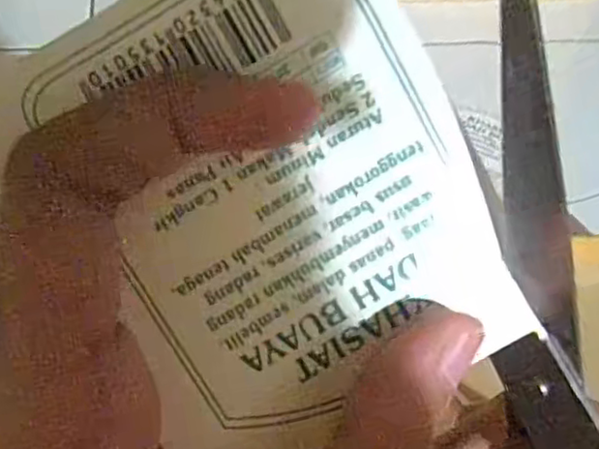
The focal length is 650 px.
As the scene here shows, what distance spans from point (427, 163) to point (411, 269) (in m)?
0.02

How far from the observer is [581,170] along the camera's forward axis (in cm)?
49.0

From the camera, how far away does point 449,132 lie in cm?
11.0

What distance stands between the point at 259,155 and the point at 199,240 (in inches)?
0.66

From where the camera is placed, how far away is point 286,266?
109mm

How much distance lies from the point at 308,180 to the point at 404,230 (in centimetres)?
1.8

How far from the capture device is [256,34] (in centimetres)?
10.6

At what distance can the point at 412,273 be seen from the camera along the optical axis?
111 mm

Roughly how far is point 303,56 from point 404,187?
2.6 centimetres

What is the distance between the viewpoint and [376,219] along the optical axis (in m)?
0.11

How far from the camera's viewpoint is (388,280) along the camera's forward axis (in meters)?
0.11

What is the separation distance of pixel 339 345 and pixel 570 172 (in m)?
0.43

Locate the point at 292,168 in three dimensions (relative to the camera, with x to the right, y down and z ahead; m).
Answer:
(-0.001, -0.009, 0.108)

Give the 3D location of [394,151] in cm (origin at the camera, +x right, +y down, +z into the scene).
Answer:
(1.5, -1.2, 10.9)

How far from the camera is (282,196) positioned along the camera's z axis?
108mm

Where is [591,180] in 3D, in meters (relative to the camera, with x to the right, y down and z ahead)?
(0.205, -0.029, 0.483)

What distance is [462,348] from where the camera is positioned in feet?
0.34

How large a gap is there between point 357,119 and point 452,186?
0.02 meters
